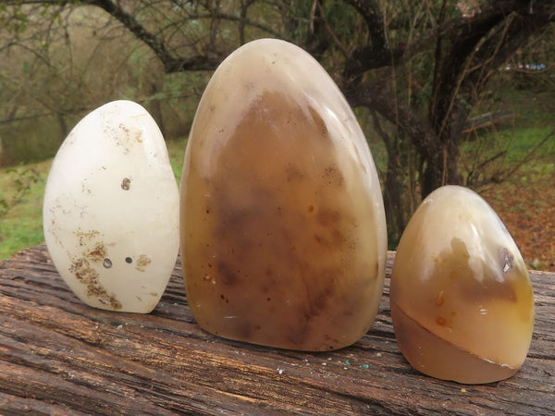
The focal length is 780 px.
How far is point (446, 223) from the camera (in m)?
0.363
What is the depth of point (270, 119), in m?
0.373
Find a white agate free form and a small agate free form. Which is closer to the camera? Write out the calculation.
White agate free form: at (114, 210), depth ~ 41.7 cm
Small agate free form: at (461, 291), depth ~ 35.5 cm
Compare the depths: 35.5 < 41.7
Closer to the camera: small agate free form
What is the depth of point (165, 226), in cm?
42.5
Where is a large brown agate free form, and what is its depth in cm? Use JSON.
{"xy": [280, 205], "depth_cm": 37.5}
